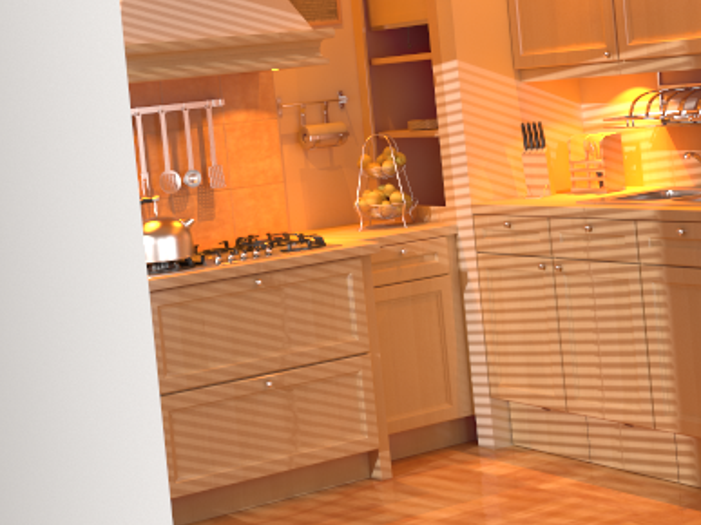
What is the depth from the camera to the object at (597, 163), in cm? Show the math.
Opposite edges: (597, 135), (597, 193)
Physical span parallel to the image plane ≈ 22.5 cm
Apparent span = 193 - 135 = 58 px
Focal length ≈ 1610 px
Distance from the camera = focal length · physical span / apparent span = 1610 · 22.5 / 58 = 624.6 cm
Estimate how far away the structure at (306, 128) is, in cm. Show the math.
Opposite edges: (279, 112), (348, 102)
Physical span parallel to the image plane ≈ 28.4 cm
Apparent span = √((348 - 279)² + (112 - 102)²) = 70 px
Distance from the camera = focal length · physical span / apparent span = 1610 · 28.4 / 70 = 653.2 cm
